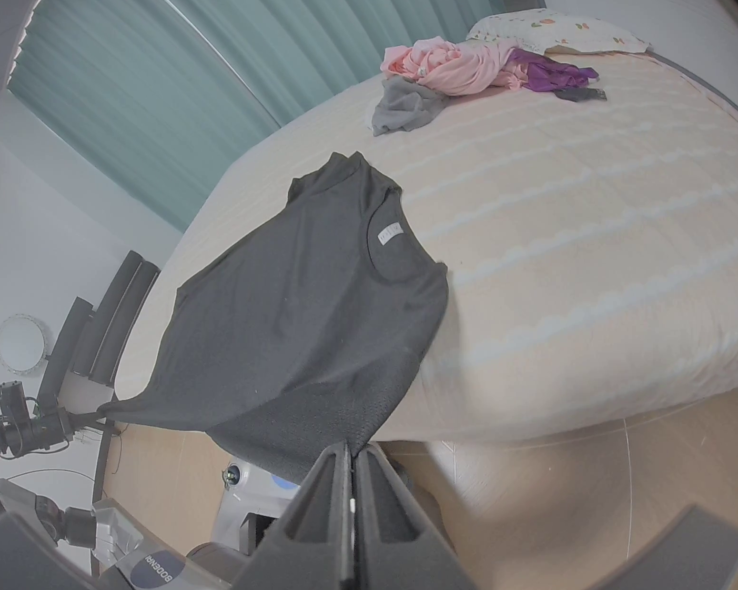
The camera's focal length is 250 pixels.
What depth does the camera see the point at (184, 520) at?
Answer: 60.8cm
I'm trying to tell which is farther from the camera, the point at (342, 128) or the point at (450, 251).
Answer: The point at (342, 128)
distance camera the point at (194, 278)
Answer: 55.0cm
How much distance separates the camera from the point at (162, 452)?
Answer: 88.8cm
How far back from the lens is the point at (209, 505)?
Answer: 61.9cm
Could you estimate how far the point at (498, 218) is from the camera?
Answer: 25.4cm
How far off is the point at (184, 520) from the point at (209, 505)?
Answer: 22.9cm
